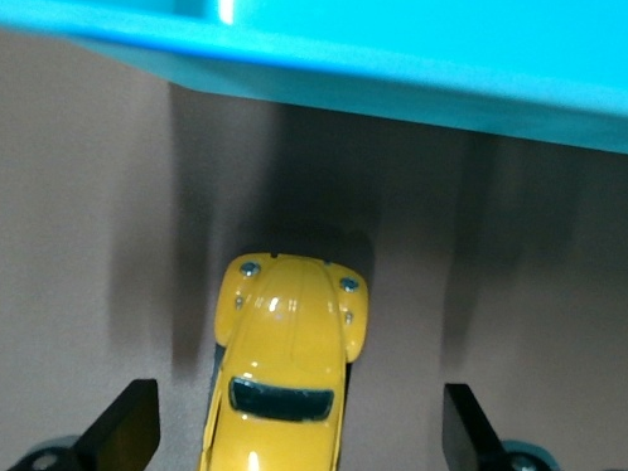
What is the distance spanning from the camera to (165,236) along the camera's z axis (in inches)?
7.35

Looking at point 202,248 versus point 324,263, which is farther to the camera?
point 202,248

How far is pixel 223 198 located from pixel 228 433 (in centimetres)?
8.3

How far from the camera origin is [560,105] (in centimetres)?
8.2

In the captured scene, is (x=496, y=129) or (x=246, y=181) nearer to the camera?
(x=496, y=129)

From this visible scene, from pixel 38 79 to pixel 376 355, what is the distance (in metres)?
0.163

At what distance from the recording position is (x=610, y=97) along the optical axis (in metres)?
0.081

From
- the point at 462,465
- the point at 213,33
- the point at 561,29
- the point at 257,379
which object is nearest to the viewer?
the point at 213,33

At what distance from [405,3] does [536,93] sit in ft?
0.393

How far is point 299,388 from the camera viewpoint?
0.500ft

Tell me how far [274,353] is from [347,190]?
0.069 metres

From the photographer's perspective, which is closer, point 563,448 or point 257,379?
point 257,379

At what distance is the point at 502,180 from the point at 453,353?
7.1 centimetres

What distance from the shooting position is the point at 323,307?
15.7 centimetres

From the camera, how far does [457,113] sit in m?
0.132

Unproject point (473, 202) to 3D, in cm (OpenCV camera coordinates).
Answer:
(6.3, -1.3, 18.9)

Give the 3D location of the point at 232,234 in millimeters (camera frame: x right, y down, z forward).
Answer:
(-31, 0, 190)

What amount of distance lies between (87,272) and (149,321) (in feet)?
0.096

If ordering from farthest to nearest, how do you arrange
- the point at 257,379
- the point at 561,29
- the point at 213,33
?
the point at 561,29, the point at 257,379, the point at 213,33

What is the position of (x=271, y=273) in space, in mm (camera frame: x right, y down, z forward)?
(-14, 13, 163)

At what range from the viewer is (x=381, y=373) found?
0.193 m

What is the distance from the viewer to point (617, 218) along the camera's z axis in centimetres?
18.9

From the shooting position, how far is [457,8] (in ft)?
0.591
